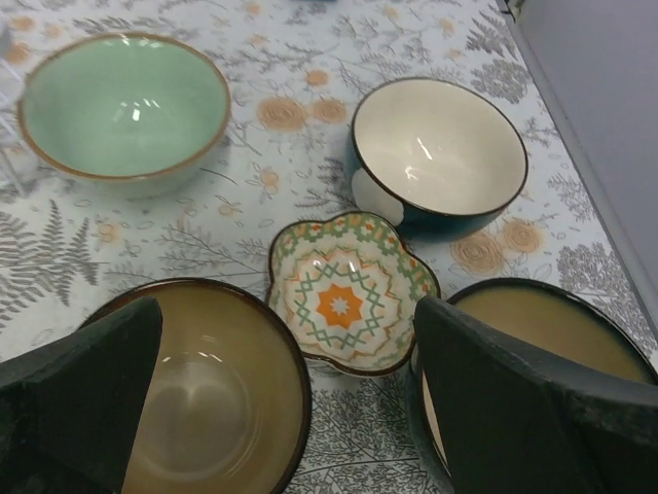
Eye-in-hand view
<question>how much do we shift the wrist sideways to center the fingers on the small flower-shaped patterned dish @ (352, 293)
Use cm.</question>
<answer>right by 4.0 cm</answer>
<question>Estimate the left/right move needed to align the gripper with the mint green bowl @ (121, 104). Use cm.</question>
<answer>left by 11.2 cm</answer>
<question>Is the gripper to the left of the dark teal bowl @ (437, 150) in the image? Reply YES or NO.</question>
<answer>YES</answer>
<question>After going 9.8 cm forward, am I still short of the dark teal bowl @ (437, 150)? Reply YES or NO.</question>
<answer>YES</answer>
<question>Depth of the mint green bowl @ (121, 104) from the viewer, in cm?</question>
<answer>around 29.9 cm</answer>
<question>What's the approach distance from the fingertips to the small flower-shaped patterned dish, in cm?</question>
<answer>around 7.5 cm</answer>
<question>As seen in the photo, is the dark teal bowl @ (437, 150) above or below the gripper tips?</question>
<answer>above</answer>
